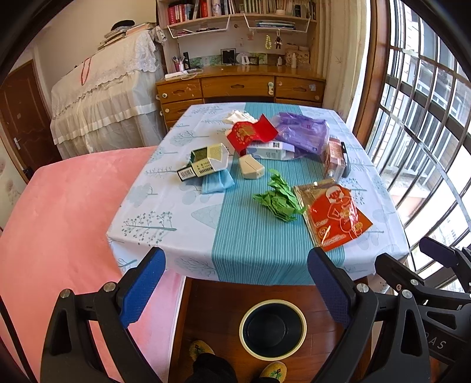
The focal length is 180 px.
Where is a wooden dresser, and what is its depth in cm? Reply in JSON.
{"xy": [283, 84], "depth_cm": 96.8}
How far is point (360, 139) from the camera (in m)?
0.89
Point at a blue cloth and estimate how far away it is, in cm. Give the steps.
Position in the image: (215, 182)
Opposite edges: (201, 187), (232, 177)
Size in the image = sqrt((232 - 201)^2 + (187 - 177)^2) = 33 px
Real size: about 6.7 cm
Distance = focal length * real size / size in the image = 180 * 6.7 / 33 = 36.5 cm
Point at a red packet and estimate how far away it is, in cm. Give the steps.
Position in the image: (244, 132)
Opposite edges: (228, 140), (272, 124)
Size in the image = sqrt((272 - 228)^2 + (140 - 124)^2) = 47 px
Real size: about 11.8 cm
Distance = focal length * real size / size in the image = 180 * 11.8 / 47 = 45.2 cm
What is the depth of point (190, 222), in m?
0.33
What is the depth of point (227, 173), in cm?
36.9
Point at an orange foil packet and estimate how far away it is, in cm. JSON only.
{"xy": [337, 221], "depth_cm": 27.9}
